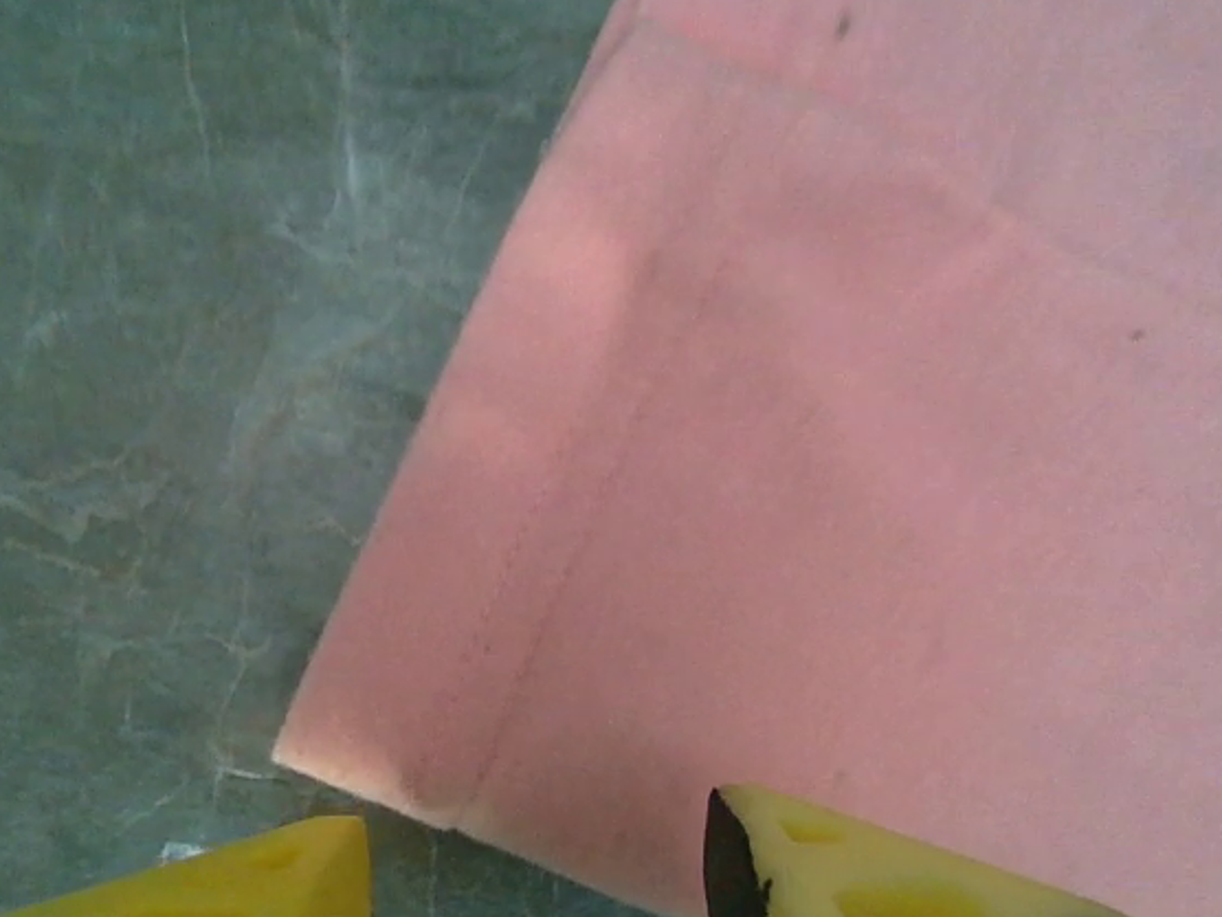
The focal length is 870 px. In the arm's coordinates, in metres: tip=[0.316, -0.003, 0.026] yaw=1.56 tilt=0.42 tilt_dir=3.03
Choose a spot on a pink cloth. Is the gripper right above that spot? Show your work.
Pink cloth: at (820, 473)
Going straight down, the gripper lands at: (529, 784)
Error right in the image ≈ 0.037 m
Error up in the image ≈ 0.038 m
Image right, in the arm's axes = (cos(yaw), sin(yaw)) = (cos(1.56), sin(1.56)) = (0.011, 1.000)
Image up, in the arm's axes = (-sin(yaw), cos(yaw)) = (-1.000, 0.011)
Move = error right × image right + error up × image up = 0.037 × (0.011, 1.000) + 0.038 × (-1.000, 0.011) = (-0.038, 0.037) m
New position = tip + move = (0.316, -0.003) + (-0.038, 0.037) = (0.278, 0.034) m
Length of the move = √((-0.038)² + 0.037²) = 0.053 m
Lined up (within 0.02 m)? 0.053 ≥ 0.02, so no
